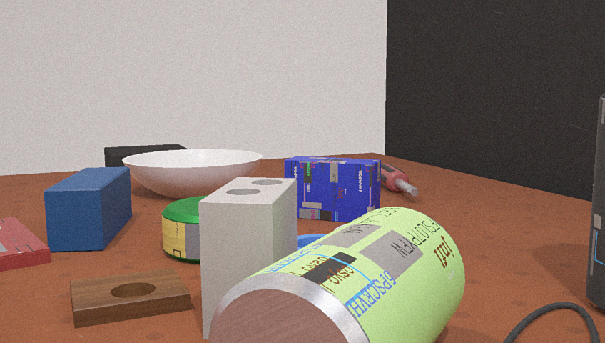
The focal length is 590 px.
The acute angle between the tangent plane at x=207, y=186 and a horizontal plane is 43°.
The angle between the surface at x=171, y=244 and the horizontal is 90°.
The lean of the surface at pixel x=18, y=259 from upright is 0°.
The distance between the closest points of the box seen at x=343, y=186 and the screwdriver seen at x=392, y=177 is 2.6 in.
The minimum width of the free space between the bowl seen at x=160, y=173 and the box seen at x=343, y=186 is 3.0 in.
